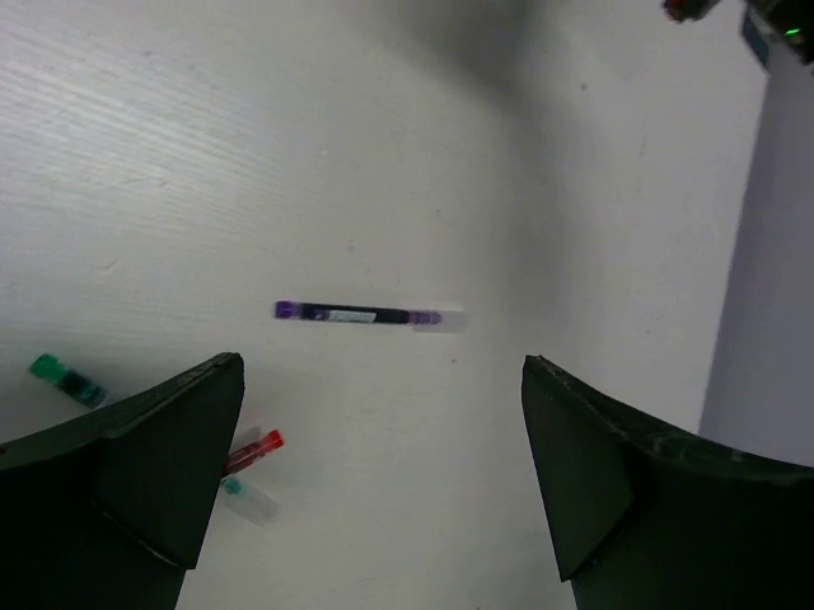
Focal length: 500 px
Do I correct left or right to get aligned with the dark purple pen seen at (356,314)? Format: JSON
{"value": "left"}
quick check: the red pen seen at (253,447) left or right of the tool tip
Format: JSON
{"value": "left"}
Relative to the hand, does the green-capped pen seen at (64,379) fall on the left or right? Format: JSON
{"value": "left"}
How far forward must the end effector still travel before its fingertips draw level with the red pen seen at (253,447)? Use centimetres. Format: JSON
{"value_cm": 2.2}
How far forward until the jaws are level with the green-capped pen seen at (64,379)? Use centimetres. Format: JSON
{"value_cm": 2.5}
